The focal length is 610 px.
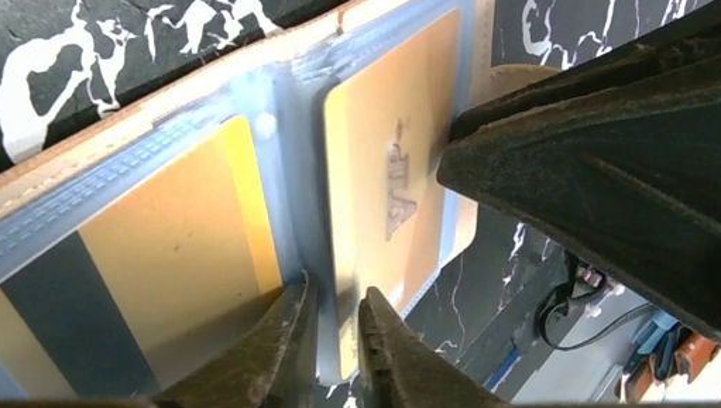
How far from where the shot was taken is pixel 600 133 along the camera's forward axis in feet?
0.43

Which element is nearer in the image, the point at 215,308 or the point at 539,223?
the point at 215,308

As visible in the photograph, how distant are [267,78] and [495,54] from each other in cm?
9.3

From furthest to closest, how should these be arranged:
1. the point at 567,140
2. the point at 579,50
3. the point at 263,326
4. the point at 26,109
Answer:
the point at 579,50 → the point at 567,140 → the point at 263,326 → the point at 26,109

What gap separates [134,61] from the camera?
9.5cm

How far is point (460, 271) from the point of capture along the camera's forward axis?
236 millimetres

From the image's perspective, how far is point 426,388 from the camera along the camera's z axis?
0.263 feet

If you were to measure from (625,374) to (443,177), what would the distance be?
779 millimetres

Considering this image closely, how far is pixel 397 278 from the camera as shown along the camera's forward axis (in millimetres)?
170

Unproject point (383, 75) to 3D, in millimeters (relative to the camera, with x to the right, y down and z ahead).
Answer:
(5, -27, 130)

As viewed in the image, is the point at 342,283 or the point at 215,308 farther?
the point at 342,283

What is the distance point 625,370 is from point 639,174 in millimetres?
773

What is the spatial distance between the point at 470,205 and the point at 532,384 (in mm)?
271

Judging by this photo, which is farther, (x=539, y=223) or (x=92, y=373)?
(x=539, y=223)

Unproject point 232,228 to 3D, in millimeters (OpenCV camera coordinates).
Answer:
(-25, 5, 116)

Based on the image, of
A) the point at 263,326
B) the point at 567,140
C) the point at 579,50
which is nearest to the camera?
the point at 263,326

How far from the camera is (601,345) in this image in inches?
22.44

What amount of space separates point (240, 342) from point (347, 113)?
2.00 inches

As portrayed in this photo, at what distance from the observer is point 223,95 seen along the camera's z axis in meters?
0.10

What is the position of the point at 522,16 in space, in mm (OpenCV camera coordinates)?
(48, -56, 184)

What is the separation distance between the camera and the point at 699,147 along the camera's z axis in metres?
0.12

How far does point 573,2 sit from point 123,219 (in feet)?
0.56

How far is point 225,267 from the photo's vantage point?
11.9 cm
